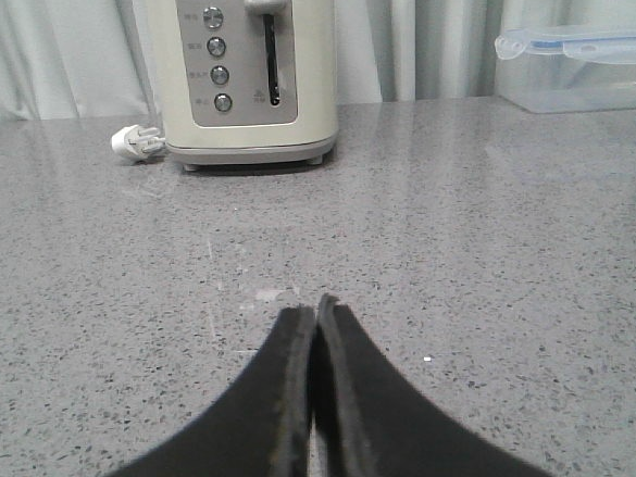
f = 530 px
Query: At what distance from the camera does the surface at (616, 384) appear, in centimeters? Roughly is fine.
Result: 21 centimeters.
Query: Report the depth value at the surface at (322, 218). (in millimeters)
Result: 365 millimeters.
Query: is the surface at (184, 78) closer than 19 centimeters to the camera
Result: No.
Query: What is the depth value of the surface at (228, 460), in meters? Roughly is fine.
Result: 0.06 meters.
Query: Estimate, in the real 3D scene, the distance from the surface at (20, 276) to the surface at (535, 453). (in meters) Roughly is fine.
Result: 0.28 meters.
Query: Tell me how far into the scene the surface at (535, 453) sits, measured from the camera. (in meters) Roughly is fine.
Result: 0.19 meters.
